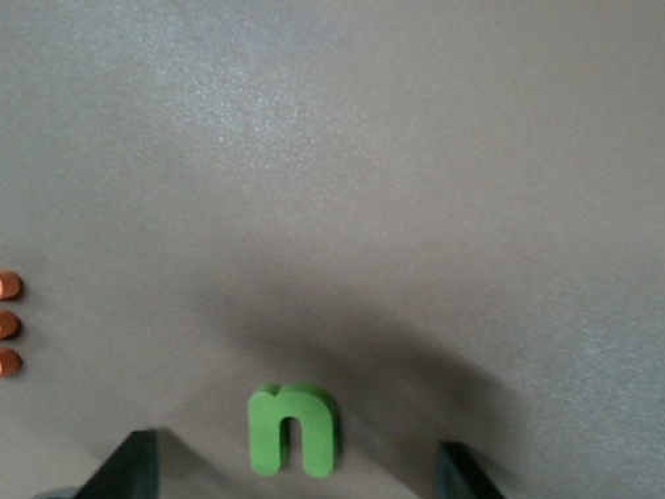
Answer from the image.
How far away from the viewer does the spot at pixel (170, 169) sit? It's 14.0 cm away.
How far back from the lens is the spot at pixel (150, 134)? That's 14.0 cm.
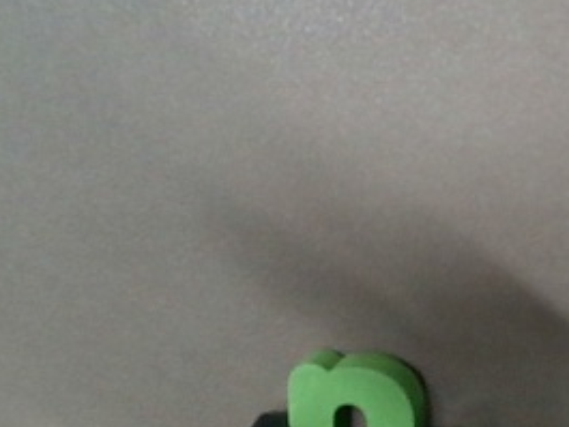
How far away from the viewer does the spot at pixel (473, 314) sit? It's 14.6 cm away.
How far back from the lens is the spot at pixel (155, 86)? That's 15.4 cm.
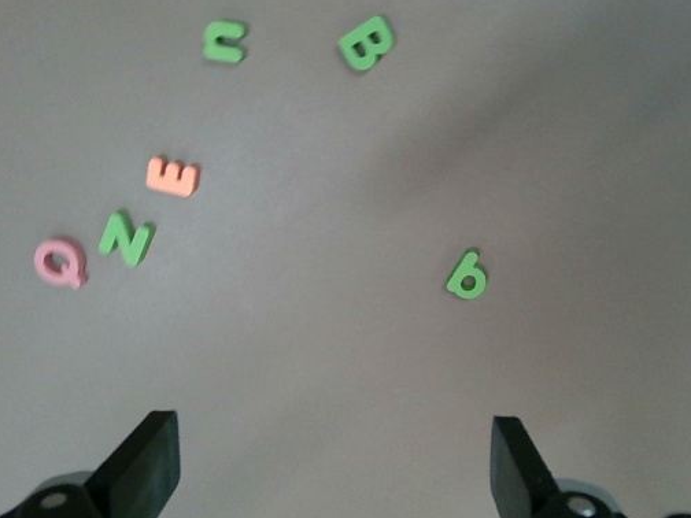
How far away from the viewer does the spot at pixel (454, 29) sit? It's 32.8 cm away.
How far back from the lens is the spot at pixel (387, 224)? That's 36.8 cm.
